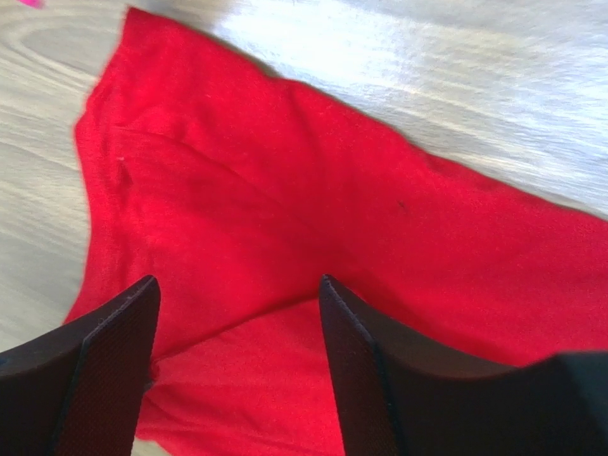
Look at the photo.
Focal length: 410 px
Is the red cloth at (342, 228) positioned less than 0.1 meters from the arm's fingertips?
yes

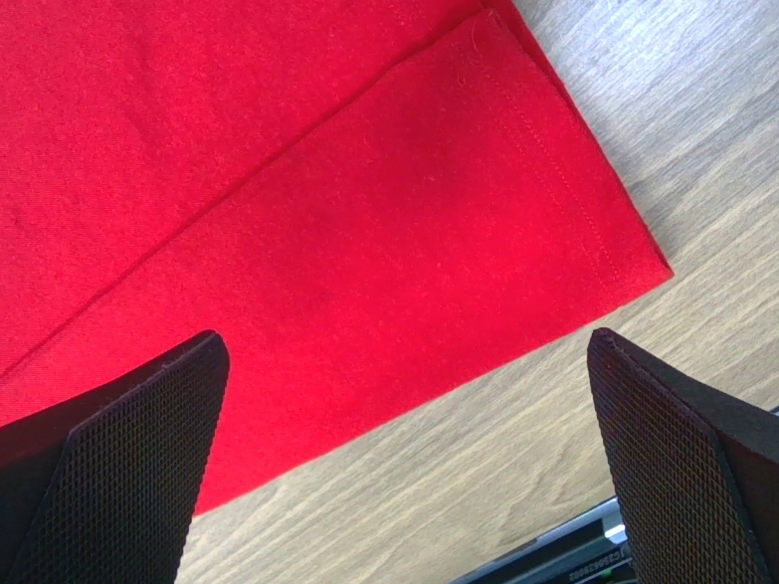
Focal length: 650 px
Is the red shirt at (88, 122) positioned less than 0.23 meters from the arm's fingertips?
yes

